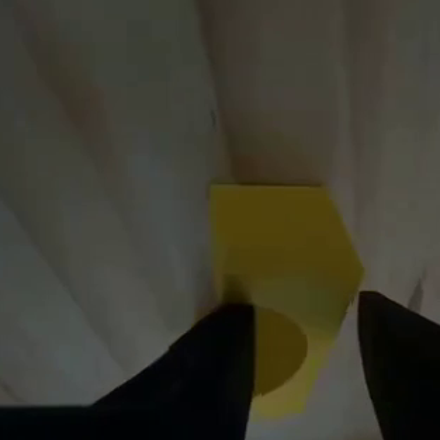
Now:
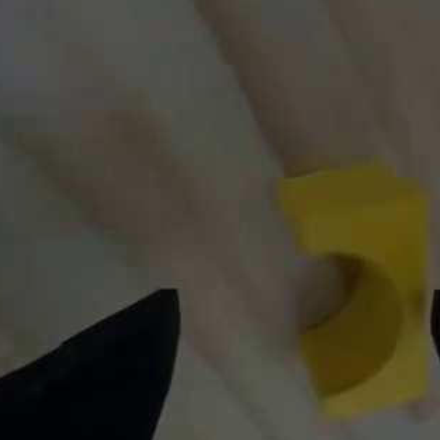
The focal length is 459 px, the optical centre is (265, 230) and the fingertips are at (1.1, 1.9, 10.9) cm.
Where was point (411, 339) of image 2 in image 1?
[315, 356]
